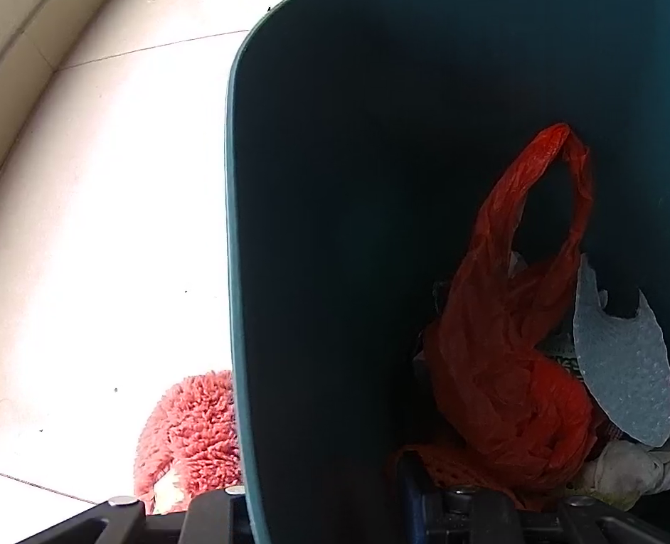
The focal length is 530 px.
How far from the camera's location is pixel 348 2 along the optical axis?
17.6 cm

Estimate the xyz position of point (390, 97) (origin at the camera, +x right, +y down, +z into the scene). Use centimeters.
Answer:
(2.3, -7.4, 21.8)

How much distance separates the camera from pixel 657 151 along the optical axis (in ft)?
0.734

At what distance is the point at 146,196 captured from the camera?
54.7 cm

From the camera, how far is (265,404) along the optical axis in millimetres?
112

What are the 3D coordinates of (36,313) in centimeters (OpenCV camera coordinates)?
(-31.7, 3.5, 51.0)

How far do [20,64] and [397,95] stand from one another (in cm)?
70.6

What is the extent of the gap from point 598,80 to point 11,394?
1.830 ft

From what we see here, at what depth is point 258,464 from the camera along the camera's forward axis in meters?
0.098

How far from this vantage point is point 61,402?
0.456 metres

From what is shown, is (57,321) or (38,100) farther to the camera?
(38,100)

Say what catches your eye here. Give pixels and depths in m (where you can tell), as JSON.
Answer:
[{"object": "red plastic bag", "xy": [506, 353]}, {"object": "red fluffy slipper", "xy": [188, 432], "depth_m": 0.342}]

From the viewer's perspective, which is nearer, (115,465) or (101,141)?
(115,465)

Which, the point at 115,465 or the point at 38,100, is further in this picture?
the point at 38,100

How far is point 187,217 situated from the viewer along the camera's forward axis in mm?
520

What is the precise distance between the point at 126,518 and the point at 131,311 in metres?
0.429

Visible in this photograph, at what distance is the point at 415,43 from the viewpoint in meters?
0.198
